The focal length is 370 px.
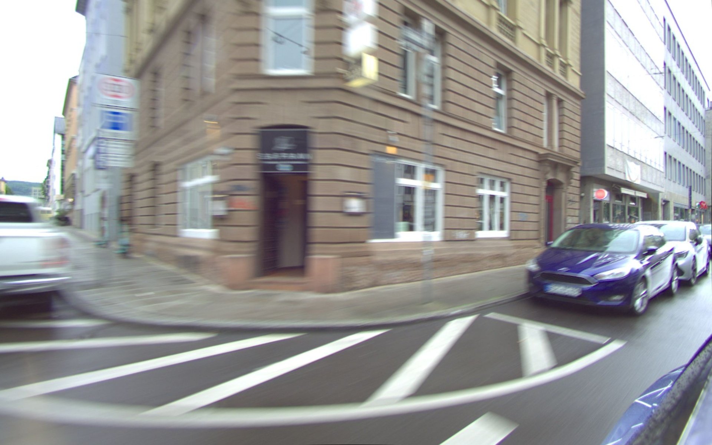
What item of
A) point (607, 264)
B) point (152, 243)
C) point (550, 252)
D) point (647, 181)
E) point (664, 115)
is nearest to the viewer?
point (607, 264)

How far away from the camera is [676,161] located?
29.3m

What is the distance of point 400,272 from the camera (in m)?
7.97

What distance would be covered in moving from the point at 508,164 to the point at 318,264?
7.51 m

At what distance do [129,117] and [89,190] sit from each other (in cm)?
2176

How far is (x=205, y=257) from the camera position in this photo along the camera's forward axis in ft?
25.9

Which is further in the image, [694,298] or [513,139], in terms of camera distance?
[513,139]

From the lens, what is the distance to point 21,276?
4.85 metres

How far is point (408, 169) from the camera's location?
30.6 ft

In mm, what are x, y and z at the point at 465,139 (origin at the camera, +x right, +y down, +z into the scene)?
(3051, -2013, 9822)

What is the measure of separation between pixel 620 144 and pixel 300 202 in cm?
1735

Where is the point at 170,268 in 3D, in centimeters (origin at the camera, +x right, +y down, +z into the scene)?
(-459, 122, 936)

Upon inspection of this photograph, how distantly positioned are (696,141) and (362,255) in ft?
148

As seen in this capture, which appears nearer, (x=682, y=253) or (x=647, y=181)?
(x=682, y=253)

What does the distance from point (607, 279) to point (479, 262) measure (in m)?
4.29

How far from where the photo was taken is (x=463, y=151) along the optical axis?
383 inches

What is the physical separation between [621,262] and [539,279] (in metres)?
1.23

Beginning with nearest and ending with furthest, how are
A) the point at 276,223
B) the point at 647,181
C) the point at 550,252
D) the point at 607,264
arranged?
the point at 607,264, the point at 550,252, the point at 276,223, the point at 647,181

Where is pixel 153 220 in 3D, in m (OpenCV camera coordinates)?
(-6.52, 0.07, 12.11)

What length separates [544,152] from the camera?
1262 centimetres

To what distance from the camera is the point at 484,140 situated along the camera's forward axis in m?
10.4

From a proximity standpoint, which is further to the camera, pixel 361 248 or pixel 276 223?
pixel 276 223

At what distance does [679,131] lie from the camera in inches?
1208
